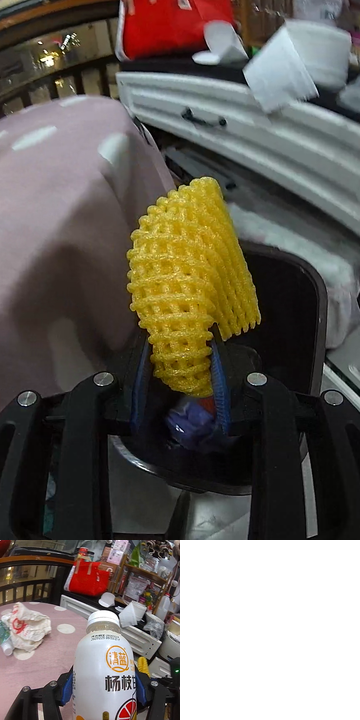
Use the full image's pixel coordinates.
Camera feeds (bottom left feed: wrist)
Q: I need to know: is the tissue roll at pixel [133, 613] over 30 centimeters from the camera?
A: Yes.
Q: Checking: how far is pixel [70, 650] from pixel [157, 579] (cm)? Tell me briefly.
A: It comes to 70.4 centimeters.
Q: Length of the straight line joining the white drink bottle at pixel [104, 675] and the red bag at pixel [89, 578] (cm)? Tell me briefly.
A: Somewhere around 67.5 centimeters.
